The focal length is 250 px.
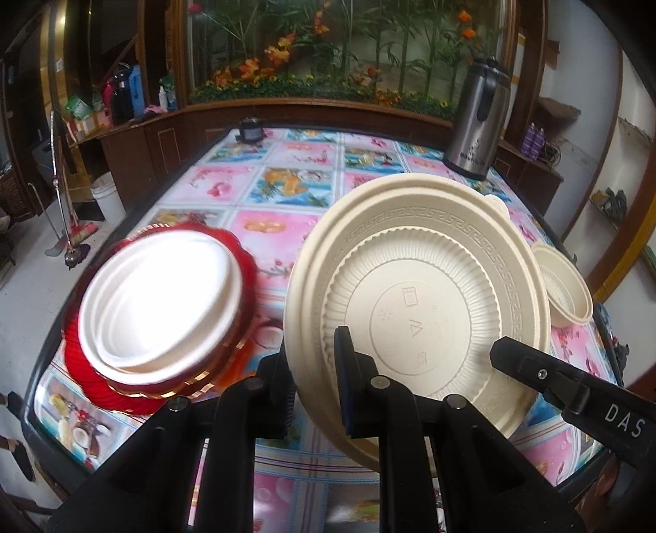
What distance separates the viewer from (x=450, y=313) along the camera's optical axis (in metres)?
0.143

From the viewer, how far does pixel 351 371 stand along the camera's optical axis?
0.287 ft

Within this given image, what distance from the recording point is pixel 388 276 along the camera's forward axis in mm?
148

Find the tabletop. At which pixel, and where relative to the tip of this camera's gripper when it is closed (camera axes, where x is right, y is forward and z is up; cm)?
(286,184), offset (-4.7, 27.1, 17.4)

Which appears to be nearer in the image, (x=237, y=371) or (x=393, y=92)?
(x=237, y=371)

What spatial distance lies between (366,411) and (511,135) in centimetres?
187.1

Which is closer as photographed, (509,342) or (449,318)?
(509,342)

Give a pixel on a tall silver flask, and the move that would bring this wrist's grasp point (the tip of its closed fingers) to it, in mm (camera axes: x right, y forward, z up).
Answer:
[475,122], offset (364, 285, 365)

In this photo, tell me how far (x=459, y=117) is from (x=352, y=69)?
2.975 ft

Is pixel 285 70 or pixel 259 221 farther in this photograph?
pixel 285 70

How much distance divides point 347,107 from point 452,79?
67.2 centimetres

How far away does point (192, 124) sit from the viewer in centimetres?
117.2

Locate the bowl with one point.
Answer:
(565, 287)

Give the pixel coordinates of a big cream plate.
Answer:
[417,303]

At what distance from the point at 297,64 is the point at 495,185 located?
1135 millimetres

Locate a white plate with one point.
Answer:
[160,299]

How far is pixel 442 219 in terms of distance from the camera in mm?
136

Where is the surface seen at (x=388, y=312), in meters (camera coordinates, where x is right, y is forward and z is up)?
(0.043, 0.141, -0.025)

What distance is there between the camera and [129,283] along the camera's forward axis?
19.7 centimetres

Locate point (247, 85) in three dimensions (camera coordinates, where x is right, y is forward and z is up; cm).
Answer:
(-36.2, 106.1, 98.7)

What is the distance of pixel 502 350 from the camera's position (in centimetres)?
10.6

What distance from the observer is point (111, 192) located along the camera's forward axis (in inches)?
52.39
